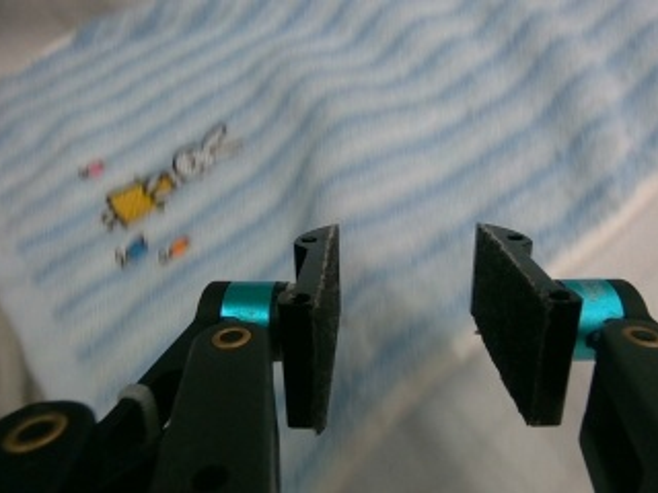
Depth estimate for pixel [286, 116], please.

About 193 mm

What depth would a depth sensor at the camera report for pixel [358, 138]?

About 178 mm

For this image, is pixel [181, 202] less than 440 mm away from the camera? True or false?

True

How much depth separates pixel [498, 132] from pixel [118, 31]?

About 85 mm

